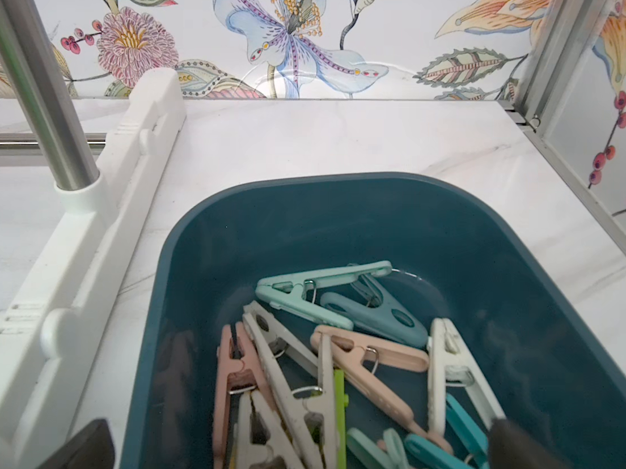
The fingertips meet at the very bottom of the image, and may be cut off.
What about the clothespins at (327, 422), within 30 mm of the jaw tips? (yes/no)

No

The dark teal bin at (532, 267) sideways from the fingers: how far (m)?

Right: 0.102 m

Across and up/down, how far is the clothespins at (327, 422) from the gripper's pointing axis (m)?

Right: 0.011 m, then down: 0.046 m

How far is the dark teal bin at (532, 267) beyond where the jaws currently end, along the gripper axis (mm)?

Approx. 81 mm

